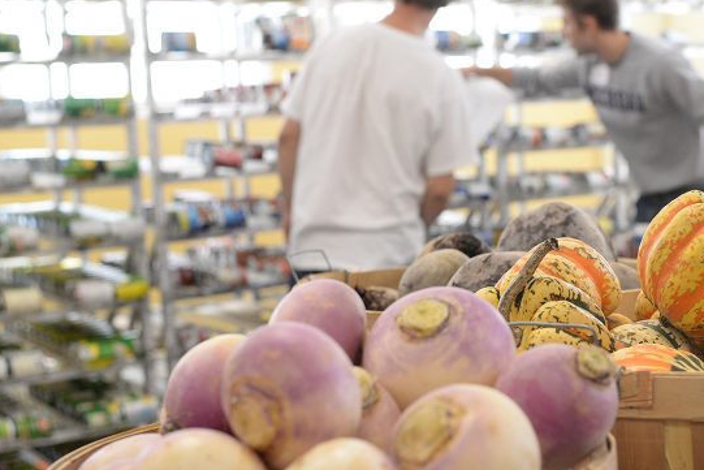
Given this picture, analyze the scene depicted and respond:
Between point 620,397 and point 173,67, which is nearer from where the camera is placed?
point 620,397

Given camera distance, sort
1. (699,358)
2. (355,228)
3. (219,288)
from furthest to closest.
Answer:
(219,288)
(355,228)
(699,358)

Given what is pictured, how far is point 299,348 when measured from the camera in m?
0.91

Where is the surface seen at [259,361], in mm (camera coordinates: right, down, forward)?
(-74, 101, 909)

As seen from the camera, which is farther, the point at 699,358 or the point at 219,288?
the point at 219,288

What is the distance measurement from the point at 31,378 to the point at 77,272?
537 millimetres

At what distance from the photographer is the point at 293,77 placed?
5665 millimetres

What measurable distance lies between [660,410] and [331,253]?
93.2 inches

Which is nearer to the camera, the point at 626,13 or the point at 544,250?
the point at 544,250

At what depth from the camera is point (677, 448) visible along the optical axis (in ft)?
3.86

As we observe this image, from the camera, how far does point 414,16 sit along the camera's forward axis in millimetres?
3498

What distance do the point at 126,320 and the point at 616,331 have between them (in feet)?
21.9

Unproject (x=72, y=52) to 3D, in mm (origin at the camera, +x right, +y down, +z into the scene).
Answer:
(-1205, -785, 4958)

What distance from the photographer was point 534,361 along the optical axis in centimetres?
98

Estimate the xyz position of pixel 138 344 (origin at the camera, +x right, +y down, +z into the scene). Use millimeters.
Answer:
(-980, 503, 5252)

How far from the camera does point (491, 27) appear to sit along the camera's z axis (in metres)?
6.60

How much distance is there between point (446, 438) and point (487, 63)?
233 inches

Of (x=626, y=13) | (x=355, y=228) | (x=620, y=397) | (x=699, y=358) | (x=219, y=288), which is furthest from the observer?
(x=626, y=13)

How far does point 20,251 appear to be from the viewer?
4.84 meters

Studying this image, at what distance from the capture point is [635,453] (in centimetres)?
119

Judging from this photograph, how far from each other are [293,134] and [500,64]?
3.47 m

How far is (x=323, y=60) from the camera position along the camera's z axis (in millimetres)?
3465

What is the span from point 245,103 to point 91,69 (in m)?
3.27
